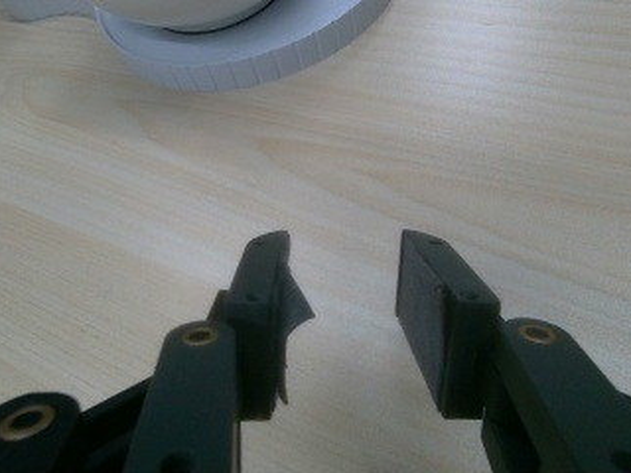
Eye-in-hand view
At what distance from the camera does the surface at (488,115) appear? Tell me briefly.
The distance from the camera to the surface at (488,115) is 16.9 centimeters.
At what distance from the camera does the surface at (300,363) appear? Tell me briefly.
The distance from the camera to the surface at (300,363) is 13.6 centimeters.
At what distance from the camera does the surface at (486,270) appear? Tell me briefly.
The distance from the camera to the surface at (486,270) is 14.0 centimeters.
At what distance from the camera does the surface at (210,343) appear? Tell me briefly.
The distance from the camera to the surface at (210,343) is 6.8 centimeters.
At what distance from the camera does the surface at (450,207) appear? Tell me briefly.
The distance from the camera to the surface at (450,207) is 15.3 centimeters.
